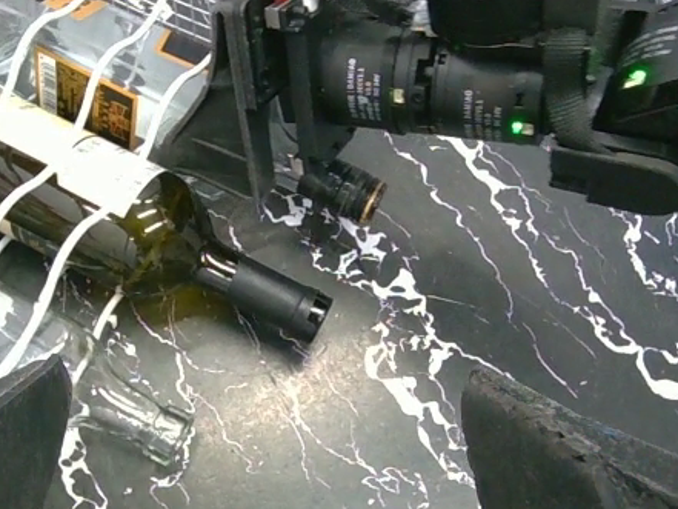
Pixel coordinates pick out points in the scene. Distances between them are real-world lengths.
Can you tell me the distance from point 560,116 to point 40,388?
0.23m

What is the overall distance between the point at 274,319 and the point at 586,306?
0.21 metres

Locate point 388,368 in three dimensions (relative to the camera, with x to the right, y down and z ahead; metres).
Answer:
(0.029, 0.069, 0.406)

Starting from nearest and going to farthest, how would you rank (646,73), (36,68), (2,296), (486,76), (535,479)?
(535,479)
(646,73)
(486,76)
(2,296)
(36,68)

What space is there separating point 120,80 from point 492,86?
8.03 inches

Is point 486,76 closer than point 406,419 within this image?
Yes

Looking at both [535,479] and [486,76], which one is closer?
[535,479]

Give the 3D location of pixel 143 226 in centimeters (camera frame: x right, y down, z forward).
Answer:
(-10.5, -1.5, 34.8)

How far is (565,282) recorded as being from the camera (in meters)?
0.44

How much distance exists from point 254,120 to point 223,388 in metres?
0.16

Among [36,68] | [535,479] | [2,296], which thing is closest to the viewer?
[535,479]

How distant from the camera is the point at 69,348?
0.34 m

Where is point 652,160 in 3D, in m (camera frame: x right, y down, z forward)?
(0.117, -0.035, 0.265)

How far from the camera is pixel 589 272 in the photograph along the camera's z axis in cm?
44.8

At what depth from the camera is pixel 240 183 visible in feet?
1.18

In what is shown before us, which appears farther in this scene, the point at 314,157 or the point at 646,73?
the point at 314,157

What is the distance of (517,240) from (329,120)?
0.17 m

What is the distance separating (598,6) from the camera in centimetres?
24.9

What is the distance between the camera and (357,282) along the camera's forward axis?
0.42 metres

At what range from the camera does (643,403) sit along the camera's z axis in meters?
0.42

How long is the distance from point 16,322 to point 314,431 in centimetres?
17.8

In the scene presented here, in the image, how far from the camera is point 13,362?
0.32m

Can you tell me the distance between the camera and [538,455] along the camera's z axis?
0.11m
